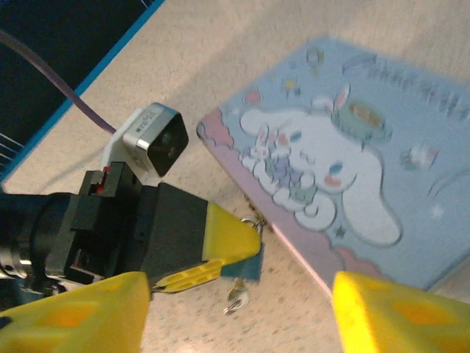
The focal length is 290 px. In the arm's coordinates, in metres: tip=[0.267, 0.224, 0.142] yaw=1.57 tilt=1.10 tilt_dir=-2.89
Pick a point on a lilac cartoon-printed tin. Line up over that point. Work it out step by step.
Lilac cartoon-printed tin: at (346, 169)
Where the gripper would land: (328, 327)
Gap right in the picture: about 0.039 m
Gap up in the picture: about 0.071 m
Picture right, in the arm's axes = (cos(yaw), sin(yaw)) = (cos(1.57), sin(1.57)) = (0.001, 1.000)
Picture up, in the arm's axes = (-sin(yaw), cos(yaw)) = (-1.000, 0.001)
Move = gap right * picture right + gap up * picture up = 0.039 * (0.001, 1.000) + 0.071 * (-1.000, 0.001) = (-0.071, 0.039) m
Target = tip + move = (0.267, 0.224) + (-0.071, 0.039) = (0.196, 0.263) m
Length of the move = sqrt((-0.071)^2 + 0.039^2) = 0.081 m
Lined up before the move (within 0.02 m)? 0.081 >= 0.02, so no
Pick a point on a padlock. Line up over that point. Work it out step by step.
Padlock: at (248, 268)
Where the gripper would land: (328, 327)
Gap right in the picture: about -0.029 m
Gap up in the picture: about 0.028 m
Picture right, in the arm's axes = (cos(yaw), sin(yaw)) = (cos(1.57), sin(1.57)) = (0.001, 1.000)
Picture up, in the arm's axes = (-sin(yaw), cos(yaw)) = (-1.000, 0.001)
Move = gap right * picture right + gap up * picture up = -0.029 * (0.001, 1.000) + 0.028 * (-1.000, 0.001) = (-0.028, -0.029) m
Target = tip + move = (0.267, 0.224) + (-0.028, -0.029) = (0.239, 0.195) m
Length of the move = sqrt((-0.028)^2 + (-0.029)^2) = 0.040 m
Lined up before the move (within 0.02 m)? 0.040 >= 0.02, so no
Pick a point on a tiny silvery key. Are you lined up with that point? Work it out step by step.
Tiny silvery key: at (236, 298)
Where the gripper would land: (328, 327)
Gap right in the picture: about -0.068 m
Gap up in the picture: about 0.025 m
Picture right, in the arm's axes = (cos(yaw), sin(yaw)) = (cos(1.57), sin(1.57)) = (0.001, 1.000)
Picture up, in the arm's axes = (-sin(yaw), cos(yaw)) = (-1.000, 0.001)
Move = gap right * picture right + gap up * picture up = -0.068 * (0.001, 1.000) + 0.025 * (-1.000, 0.001) = (-0.025, -0.068) m
Target = tip + move = (0.267, 0.224) + (-0.025, -0.068) = (0.242, 0.156) m
Length of the move = sqrt((-0.025)^2 + (-0.068)^2) = 0.072 m
Lined up (within 0.02 m)? 0.072 >= 0.02, so no
